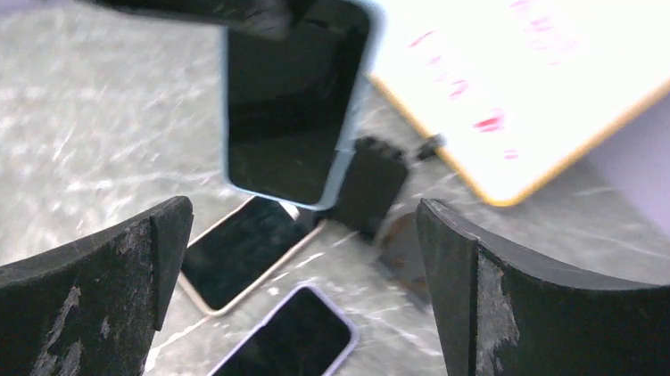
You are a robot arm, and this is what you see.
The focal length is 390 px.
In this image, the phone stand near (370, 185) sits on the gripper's right.
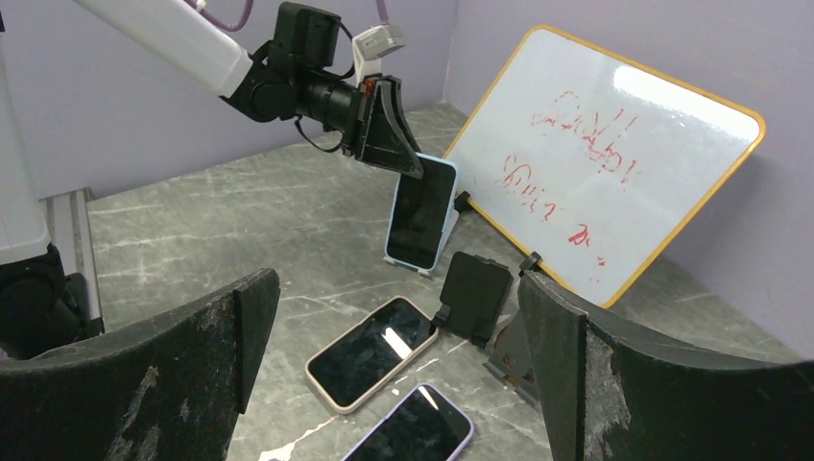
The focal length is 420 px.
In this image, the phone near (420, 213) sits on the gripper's right.
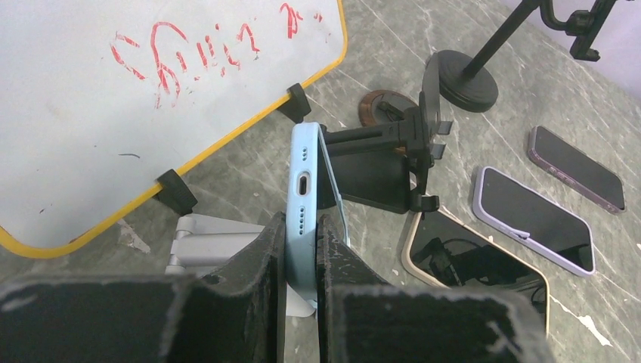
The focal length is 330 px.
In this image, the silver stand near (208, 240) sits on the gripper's left.
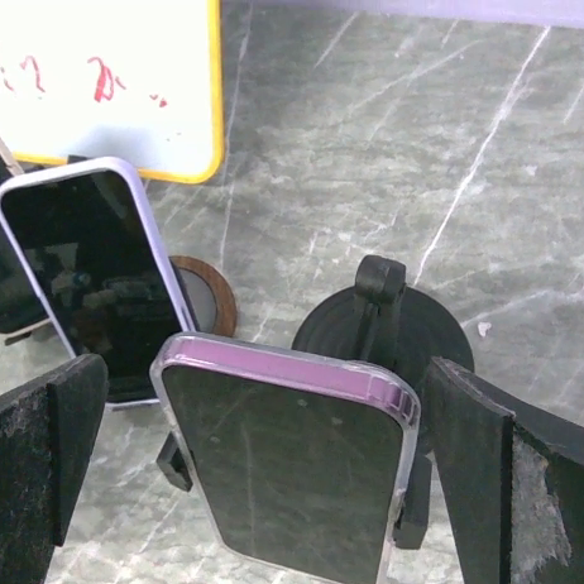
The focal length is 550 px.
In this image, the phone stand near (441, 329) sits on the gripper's right.
